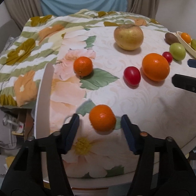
The camera is separated from the small orange at (x=102, y=117) by 0.108 meters.
The image puts the counter at (x=154, y=105) at a depth of 0.139 meters.
The tablecloth at (x=131, y=96) has a depth from the camera of 0.149 meters.
The camera sees the point at (x=95, y=130) at a depth of 0.132 meters.
From the look of it, the point at (x=169, y=130) is 0.118 meters from the camera.
Comparing the point at (x=137, y=115) with the point at (x=58, y=70), the nearer to the camera is the point at (x=137, y=115).
From where the picture was taken, the point at (x=152, y=58) is about 0.132 meters away.
From the lens, the point at (x=140, y=96) is about 0.148 meters away.
